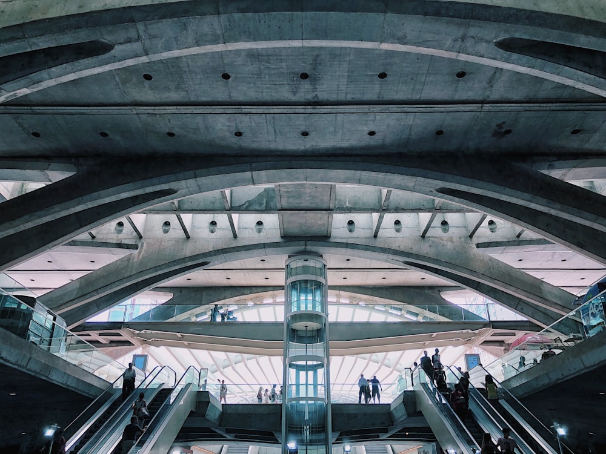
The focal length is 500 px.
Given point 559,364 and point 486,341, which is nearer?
point 559,364

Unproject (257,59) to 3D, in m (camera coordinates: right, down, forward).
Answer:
(-1.13, -4.20, 12.60)

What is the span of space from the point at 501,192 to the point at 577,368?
5507mm

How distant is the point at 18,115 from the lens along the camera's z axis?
14281mm

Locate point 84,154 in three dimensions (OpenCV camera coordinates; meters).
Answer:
(-7.07, -2.34, 16.31)

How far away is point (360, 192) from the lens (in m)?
23.1

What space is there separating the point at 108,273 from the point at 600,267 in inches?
1110

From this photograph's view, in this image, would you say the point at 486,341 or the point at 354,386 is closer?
the point at 354,386

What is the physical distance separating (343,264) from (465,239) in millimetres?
8056

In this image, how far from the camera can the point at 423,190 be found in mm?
17078

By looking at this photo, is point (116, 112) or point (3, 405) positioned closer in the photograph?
point (116, 112)

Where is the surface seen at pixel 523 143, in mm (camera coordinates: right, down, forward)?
(6971, -2630, 15906)

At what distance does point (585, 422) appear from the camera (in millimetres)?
20125

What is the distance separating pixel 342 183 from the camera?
1733cm

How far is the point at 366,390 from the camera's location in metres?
22.9

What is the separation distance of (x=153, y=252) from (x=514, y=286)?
18.2 m

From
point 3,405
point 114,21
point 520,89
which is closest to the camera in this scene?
point 114,21

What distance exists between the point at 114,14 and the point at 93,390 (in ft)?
45.8

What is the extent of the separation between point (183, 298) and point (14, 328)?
20.9m

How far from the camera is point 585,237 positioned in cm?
1755

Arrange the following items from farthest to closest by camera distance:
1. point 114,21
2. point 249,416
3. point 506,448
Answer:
point 249,416 → point 506,448 → point 114,21

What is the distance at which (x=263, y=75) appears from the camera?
13188mm

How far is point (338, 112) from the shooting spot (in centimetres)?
1442
